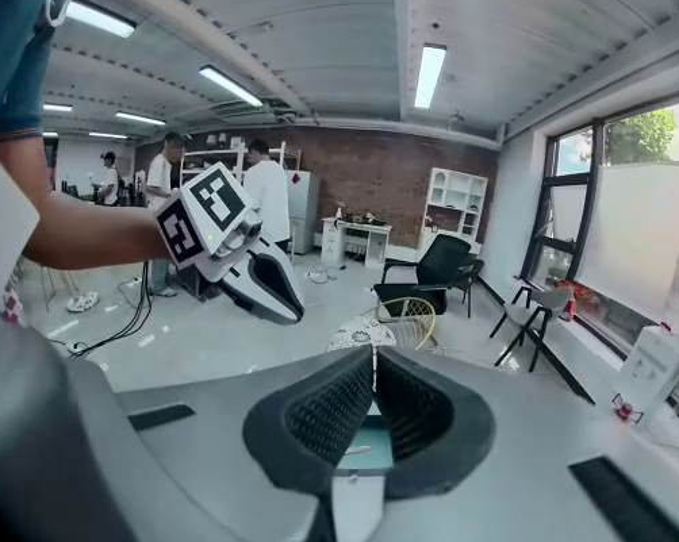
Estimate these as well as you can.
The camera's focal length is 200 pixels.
If I drew a straight line from the point at (332, 345) to the point at (507, 169), how long would it be? In feet, please. Number only.
13.3
Give me the range from the camera to the point at (325, 315). In feet, please. Number only.
7.5
What's the depth to the point at (323, 156)? In feet, please. Number only.
13.0
Determine the distance from the point at (325, 315) to the point at (467, 154). In feet, please. Number only.
12.8
Work out how far the point at (332, 345) is from the camera's viewpoint. In feet, please. Number only.
3.7
Tell me how far into the scene the point at (248, 125) sits, measured from the camera. In feet, please. Number only.
13.5
What's the depth of the point at (467, 154) in this frame? In feet, please. Number only.
10.1
What margin of depth does the point at (403, 120) have over the point at (507, 169)? In feet, please. Number only.
1.7
